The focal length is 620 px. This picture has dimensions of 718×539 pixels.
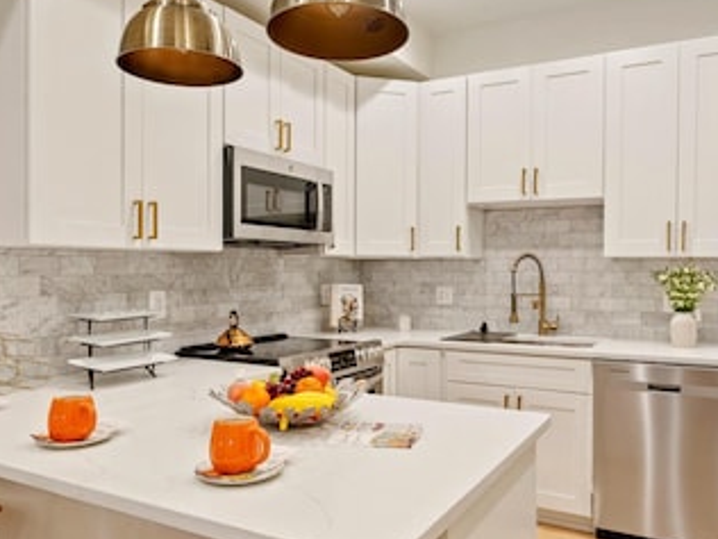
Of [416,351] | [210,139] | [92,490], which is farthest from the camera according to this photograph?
[416,351]

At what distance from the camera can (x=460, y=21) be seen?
4002mm

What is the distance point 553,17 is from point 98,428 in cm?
347

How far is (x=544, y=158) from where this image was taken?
3480mm

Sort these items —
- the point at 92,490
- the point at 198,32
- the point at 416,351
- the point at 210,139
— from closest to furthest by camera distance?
the point at 92,490 < the point at 198,32 < the point at 210,139 < the point at 416,351

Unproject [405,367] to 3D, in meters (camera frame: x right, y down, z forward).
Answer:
(0.27, 0.56, 3.51)

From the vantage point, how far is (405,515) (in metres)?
1.00

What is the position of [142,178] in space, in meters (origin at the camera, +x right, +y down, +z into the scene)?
(-0.81, -0.33, 2.42)

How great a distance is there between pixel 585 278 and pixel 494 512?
2.64m

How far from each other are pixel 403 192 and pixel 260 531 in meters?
3.05

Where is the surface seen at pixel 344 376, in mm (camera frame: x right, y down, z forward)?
(-62, 513, 2944)

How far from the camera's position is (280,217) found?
305 centimetres

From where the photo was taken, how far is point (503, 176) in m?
3.60

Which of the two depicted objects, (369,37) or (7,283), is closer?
(369,37)

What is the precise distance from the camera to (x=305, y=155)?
334cm

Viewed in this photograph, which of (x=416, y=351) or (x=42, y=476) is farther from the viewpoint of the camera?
(x=416, y=351)

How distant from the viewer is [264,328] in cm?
354

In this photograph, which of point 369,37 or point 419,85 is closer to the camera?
point 369,37

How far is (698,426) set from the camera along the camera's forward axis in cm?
271

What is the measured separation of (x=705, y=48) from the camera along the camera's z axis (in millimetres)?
3069

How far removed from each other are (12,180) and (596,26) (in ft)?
10.4

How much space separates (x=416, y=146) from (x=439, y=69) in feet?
2.28

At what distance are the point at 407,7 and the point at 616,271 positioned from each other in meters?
1.99
